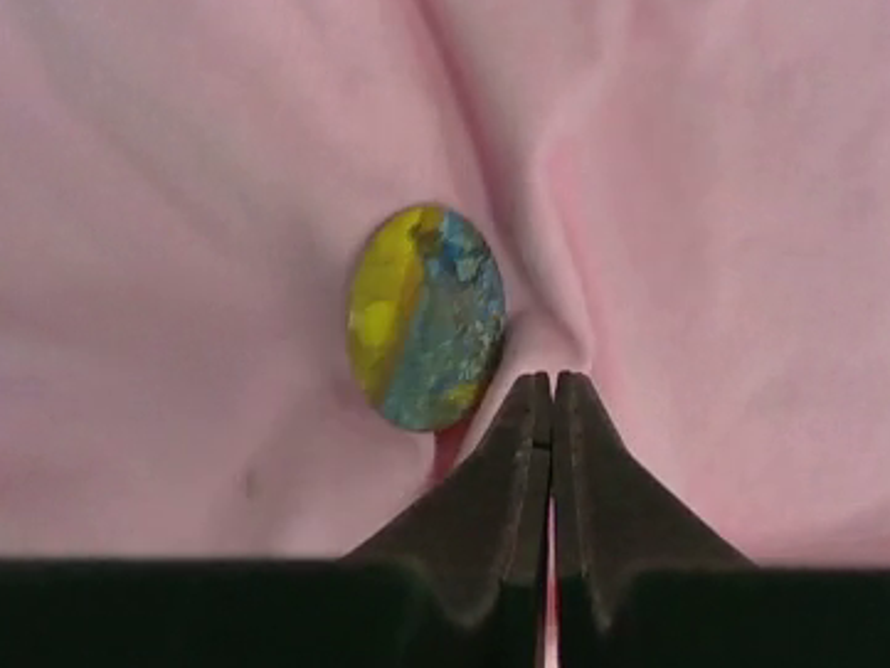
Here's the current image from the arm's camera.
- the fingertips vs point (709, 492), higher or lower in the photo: higher
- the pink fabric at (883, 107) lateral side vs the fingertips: right
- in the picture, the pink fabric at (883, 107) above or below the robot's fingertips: above
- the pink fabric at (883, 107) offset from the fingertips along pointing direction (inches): 3.7
